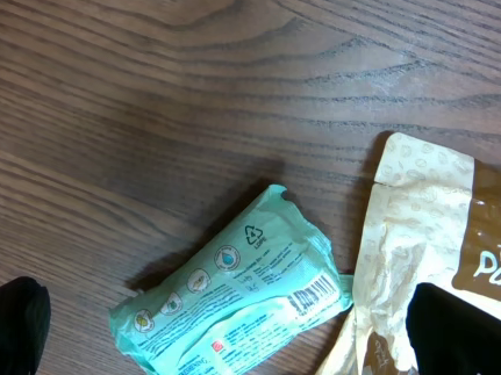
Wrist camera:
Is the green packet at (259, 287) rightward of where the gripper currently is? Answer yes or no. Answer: yes
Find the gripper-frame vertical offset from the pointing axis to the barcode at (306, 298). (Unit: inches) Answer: down 3.0 in
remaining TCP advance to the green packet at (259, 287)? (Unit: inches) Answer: approx. 3.0 in
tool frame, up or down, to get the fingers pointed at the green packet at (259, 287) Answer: down
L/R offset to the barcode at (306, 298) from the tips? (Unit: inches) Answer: right 1.7 in
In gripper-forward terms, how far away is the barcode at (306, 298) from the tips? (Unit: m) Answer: approx. 0.076 m
